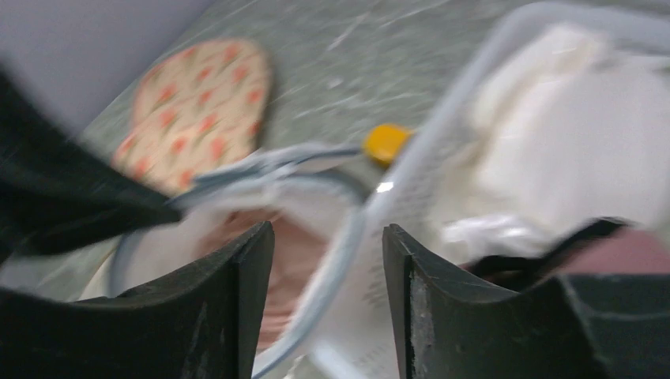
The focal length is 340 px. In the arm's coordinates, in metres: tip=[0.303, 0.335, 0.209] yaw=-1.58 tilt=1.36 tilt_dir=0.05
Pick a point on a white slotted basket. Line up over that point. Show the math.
White slotted basket: pixel (355, 347)
Where the gripper would land: (378, 293)
Error right in the image ≈ -0.013 m
Error up in the image ≈ -0.041 m
Image right, in the arm's axes = (cos(yaw), sin(yaw)) = (cos(-1.58), sin(-1.58)) = (-0.009, -1.000)
Image up, in the arm's axes = (-sin(yaw), cos(yaw)) = (1.000, -0.009)
Move = error right × image right + error up × image up = -0.013 × (-0.009, -1.000) + (-0.041) × (1.000, -0.009) = (-0.041, 0.013) m
New position = tip + move = (0.303, 0.335) + (-0.041, 0.013) = (0.262, 0.348) m
Distance to move = √((-0.041)² + 0.013²) = 0.043 m
Already lined up (within 0.02 m)? 0.043 ≥ 0.02, so no
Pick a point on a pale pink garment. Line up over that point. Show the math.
Pale pink garment: pixel (299, 245)
Where the gripper would land: (378, 293)
Error right in the image ≈ -0.069 m
Error up in the image ≈ 0.044 m
Image right, in the arm's axes = (cos(yaw), sin(yaw)) = (cos(-1.58), sin(-1.58)) = (-0.009, -1.000)
Image up, in the arm's axes = (-sin(yaw), cos(yaw)) = (1.000, -0.009)
Move = error right × image right + error up × image up = -0.069 × (-0.009, -1.000) + 0.044 × (1.000, -0.009) = (0.045, 0.069) m
New position = tip + move = (0.303, 0.335) + (0.045, 0.069) = (0.348, 0.404) m
Distance to move = √(0.045² + 0.069²) = 0.082 m
Already lined up (within 0.02 m)? 0.082 ≥ 0.02, so no
